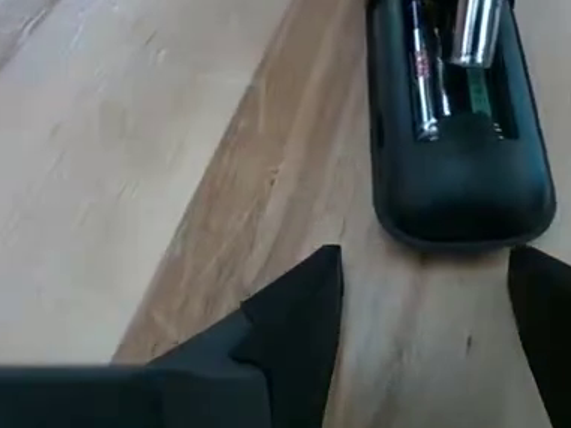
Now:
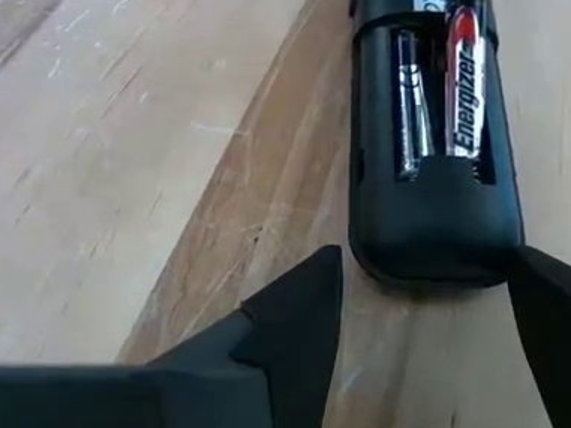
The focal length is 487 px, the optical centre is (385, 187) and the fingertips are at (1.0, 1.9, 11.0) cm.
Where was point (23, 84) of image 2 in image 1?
[48, 50]
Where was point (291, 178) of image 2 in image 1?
[306, 119]
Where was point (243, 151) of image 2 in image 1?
[258, 101]
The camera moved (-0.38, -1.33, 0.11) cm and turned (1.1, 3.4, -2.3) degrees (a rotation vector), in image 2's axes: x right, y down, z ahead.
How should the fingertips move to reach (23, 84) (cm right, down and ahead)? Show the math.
Match in image 1: (48, 50)
Lens distortion: small
With the camera's turn undone = (48, 50) rotated by (-1.1, -3.4, 2.3) degrees = (11, 40)
Shift in y = 40 - 84 = -44 px
Pixels from centre = 40 - 187 = -147 px
Depth = (focal length · move down - pixels from centre · move ahead) / shift = (487 · (-1.33) - (-147) · 0.11) / (-44) = (-647.71 - (-16.17)) / (-44) = -631.54 / (-44) = 14.4 cm
Right of the camera ≈ -10.9 cm
Down from the camera ≈ -3.1 cm
From the fingertips = (right, down, depth) - fingertips = (-10.9, -3.1, 14.4) - (1.0, 1.9, 11.0) = (-11.9, -5.0, 3.4) cm
If I closed now, would that point be between the fingertips? no
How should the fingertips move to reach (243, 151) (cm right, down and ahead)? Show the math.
Match in image 1: (258, 101)
Lens distortion: small
With the camera's turn undone = (258, 101) rotated by (-1.1, -3.4, 2.3) degrees = (231, 104)
Shift in y = 104 - 151 = -47 px
Pixels from centre = 104 - 187 = -83 px
Depth = (focal length · move down - pixels from centre · move ahead) / shift = (487 · (-1.33) - (-83) · 0.11) / (-47) = (-647.71 - (-9.13)) / (-47) = -638.58 / (-47) = 13.6 cm
Right of the camera = (x - centre x) · depth / focal length = (243 - 385) · 13.6 / 487 = -4.0 cm
Down from the camera = (y - centre y) · depth / focal length = (151 - 187) · 13.6 / 487 = -1.0 cm
From the fingertips = (right, down, depth) - fingertips = (-4.0, -1.0, 13.6) - (1.0, 1.9, 11.0) = (-5.0, -2.9, 2.6) cm
If I closed now, would that point be between the fingertips? no
